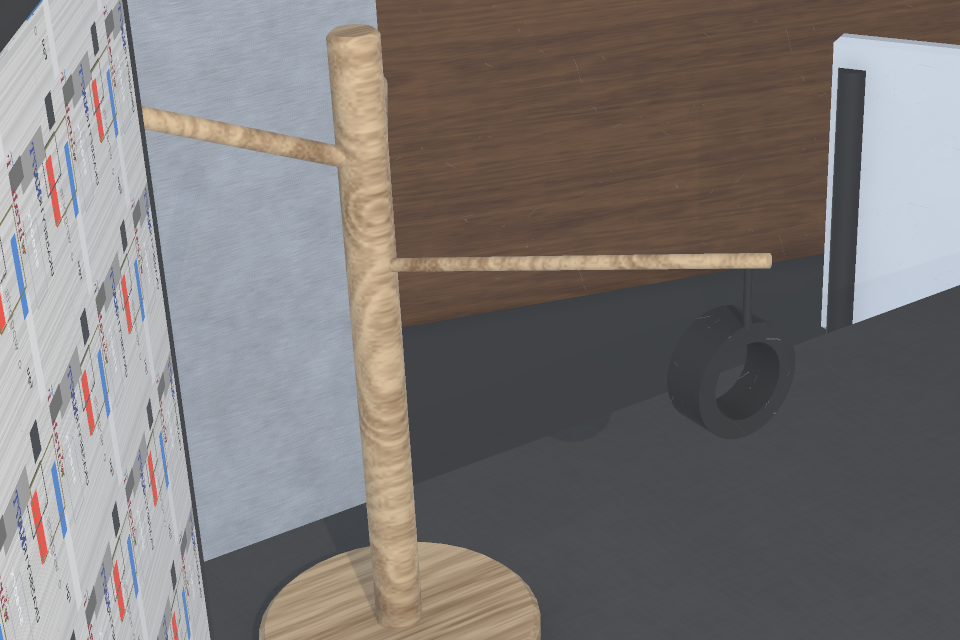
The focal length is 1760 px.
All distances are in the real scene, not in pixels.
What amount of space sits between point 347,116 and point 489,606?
251mm

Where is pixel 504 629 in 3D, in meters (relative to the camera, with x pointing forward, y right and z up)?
(0.796, 0.011, -0.140)

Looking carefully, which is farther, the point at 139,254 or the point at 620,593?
the point at 620,593

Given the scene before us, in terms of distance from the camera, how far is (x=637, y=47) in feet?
9.928

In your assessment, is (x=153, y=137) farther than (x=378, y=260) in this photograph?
Yes

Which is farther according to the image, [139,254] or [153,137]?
[153,137]

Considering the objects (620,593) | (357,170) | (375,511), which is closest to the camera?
(357,170)

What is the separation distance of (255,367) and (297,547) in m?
1.283

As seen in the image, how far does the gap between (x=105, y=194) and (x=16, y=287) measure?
9.0 cm

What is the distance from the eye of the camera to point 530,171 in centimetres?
306.4

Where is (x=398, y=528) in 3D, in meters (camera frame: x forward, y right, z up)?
(0.776, -0.036, -0.092)

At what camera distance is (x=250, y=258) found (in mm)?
2100

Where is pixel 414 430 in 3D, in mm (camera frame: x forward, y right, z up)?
(2783, -104, -175)

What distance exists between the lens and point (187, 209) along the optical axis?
6.661 ft

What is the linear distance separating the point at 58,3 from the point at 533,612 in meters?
0.469

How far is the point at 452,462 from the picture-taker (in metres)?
2.689

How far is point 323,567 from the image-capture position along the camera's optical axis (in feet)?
2.781

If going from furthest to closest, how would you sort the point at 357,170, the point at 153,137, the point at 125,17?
1. the point at 153,137
2. the point at 357,170
3. the point at 125,17

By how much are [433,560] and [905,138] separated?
40.78 inches

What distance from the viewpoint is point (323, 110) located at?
2.082 meters

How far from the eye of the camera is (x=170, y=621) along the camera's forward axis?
0.503m

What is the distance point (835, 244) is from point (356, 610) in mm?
1100

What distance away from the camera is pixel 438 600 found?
819 millimetres
